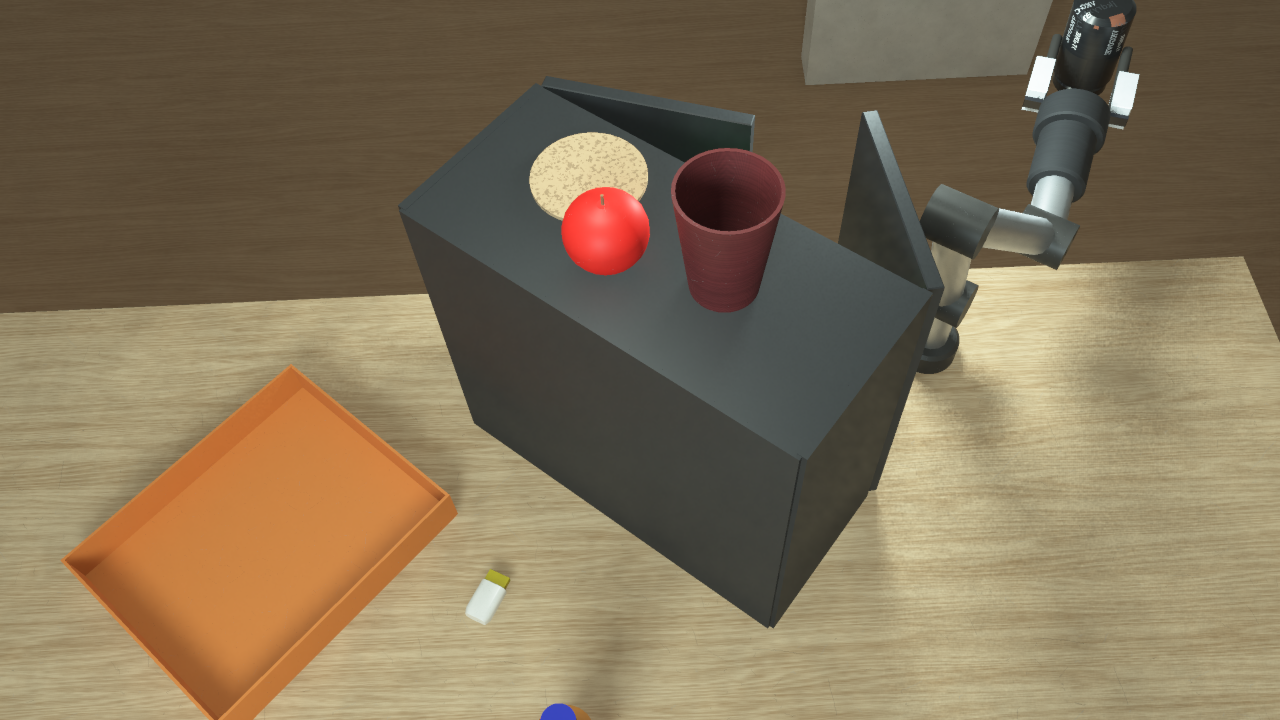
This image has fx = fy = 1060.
**How long would a straight line from the cup at pixel [726, 205] to the plug at pixel [487, 597] be in centimetres? No need to be exact.**
50 centimetres

**which is nearer, the cup at pixel [726, 205] or the jar at pixel [1092, 43]**
the cup

**How far is the coaster at pixel [585, 170] from the jar at pixel [1092, 43] in centimetres? No need to be exact.**
67 centimetres

**Q: distance between the spot at [498, 693] and the spot at [418, 413] in centimetres? No need to be exact.**
34 centimetres

**depth from camera for the coaster at pixel [585, 170]
Give it in centimetres. No need to be exact.**
91 centimetres

**Work out whether the spot at [605, 402] or the plug at pixel [487, 597] is the more distant one.**
the plug at pixel [487, 597]

**How far does the spot at [487, 611] lie from the point of view of this shot in centimetres? No need to be exact.**
108 centimetres

